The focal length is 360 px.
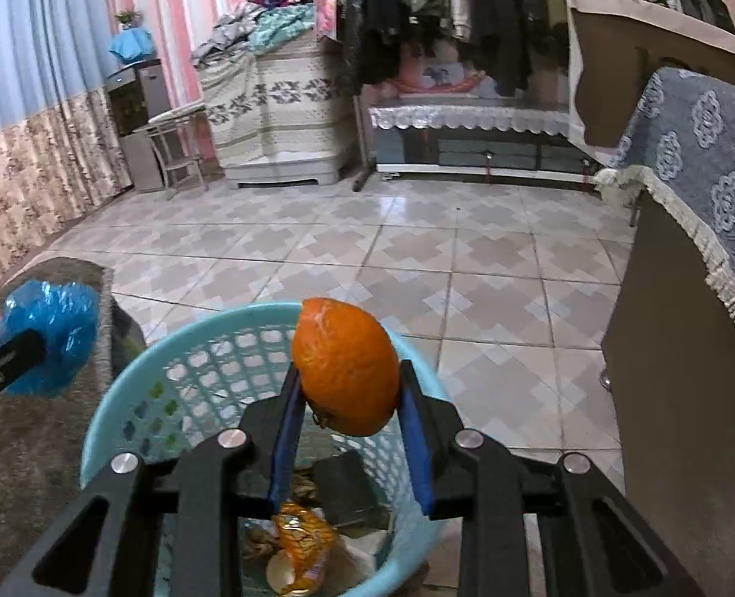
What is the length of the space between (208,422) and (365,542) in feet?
0.634

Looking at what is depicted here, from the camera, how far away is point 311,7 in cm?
136.7

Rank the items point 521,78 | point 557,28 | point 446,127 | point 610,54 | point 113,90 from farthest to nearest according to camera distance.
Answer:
point 113,90, point 446,127, point 521,78, point 557,28, point 610,54

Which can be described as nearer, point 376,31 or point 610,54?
point 610,54

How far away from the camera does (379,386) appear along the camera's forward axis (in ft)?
0.333

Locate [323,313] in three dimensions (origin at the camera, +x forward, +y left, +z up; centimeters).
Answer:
(10.3, 1.2, -0.4)

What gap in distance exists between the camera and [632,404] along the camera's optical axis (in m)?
0.543

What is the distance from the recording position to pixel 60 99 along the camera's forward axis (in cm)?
160.6

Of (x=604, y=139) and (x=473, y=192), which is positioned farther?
(x=473, y=192)

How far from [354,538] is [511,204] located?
4.994 feet

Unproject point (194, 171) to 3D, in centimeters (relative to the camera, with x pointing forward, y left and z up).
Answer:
(228.7, 123.3, 89.8)

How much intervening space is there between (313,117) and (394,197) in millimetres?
582

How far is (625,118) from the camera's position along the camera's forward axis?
1.081 metres

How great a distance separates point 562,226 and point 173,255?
167.5cm

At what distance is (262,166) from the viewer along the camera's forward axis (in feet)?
6.133

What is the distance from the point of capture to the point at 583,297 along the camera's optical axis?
98.3 centimetres

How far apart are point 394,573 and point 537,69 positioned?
2.101 metres

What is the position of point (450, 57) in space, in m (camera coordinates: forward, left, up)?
(1.628, -0.470, 1.294)

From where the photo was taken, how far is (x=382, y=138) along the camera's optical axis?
5.710 feet

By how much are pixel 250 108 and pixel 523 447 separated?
189.2 cm

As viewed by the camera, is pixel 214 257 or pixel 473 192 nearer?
pixel 214 257

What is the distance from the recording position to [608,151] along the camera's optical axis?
119.9cm

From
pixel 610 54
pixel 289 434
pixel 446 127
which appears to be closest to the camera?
pixel 289 434
